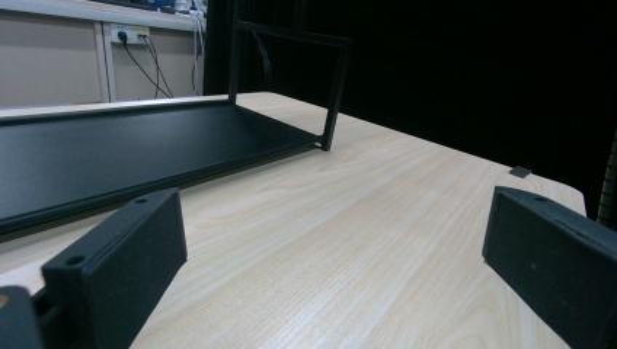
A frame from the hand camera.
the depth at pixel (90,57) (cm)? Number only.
135.2
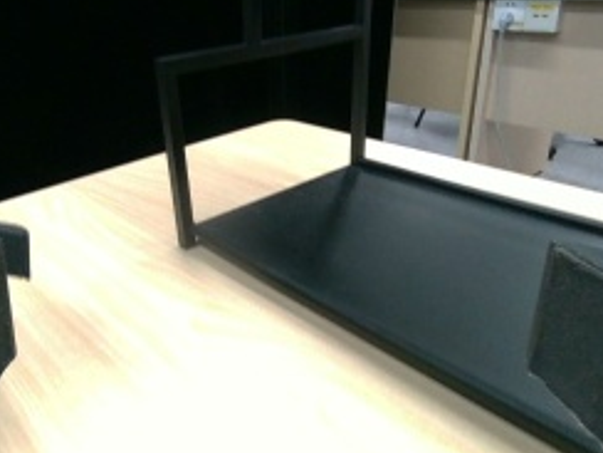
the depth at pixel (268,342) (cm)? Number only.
29.3
